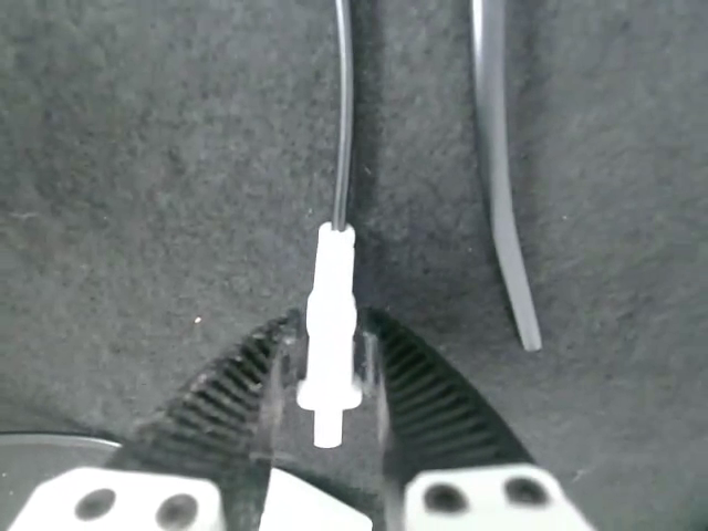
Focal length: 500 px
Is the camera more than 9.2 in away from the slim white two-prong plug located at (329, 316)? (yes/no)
no
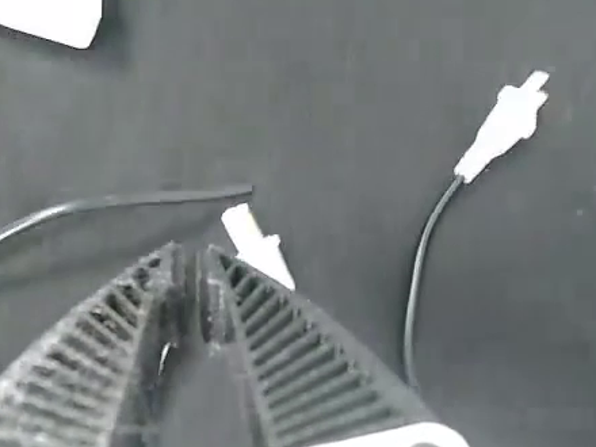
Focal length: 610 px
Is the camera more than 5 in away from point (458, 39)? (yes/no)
yes
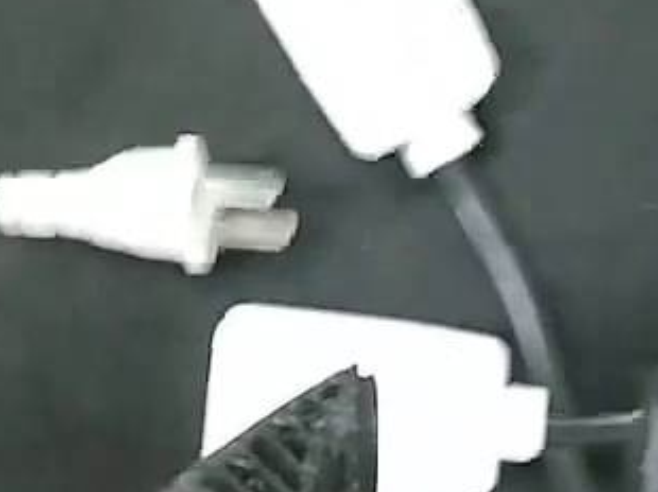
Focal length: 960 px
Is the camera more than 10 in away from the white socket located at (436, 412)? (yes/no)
no
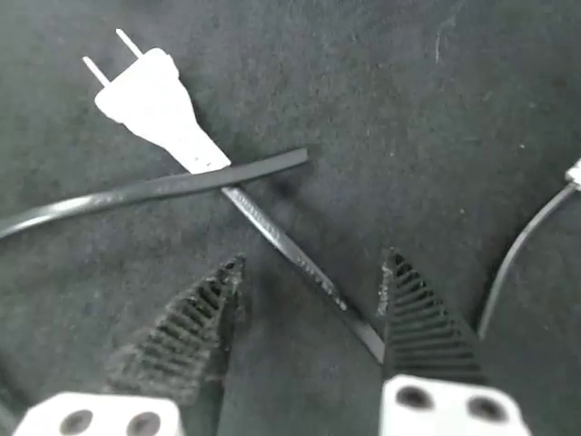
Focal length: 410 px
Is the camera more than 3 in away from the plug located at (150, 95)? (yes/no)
yes
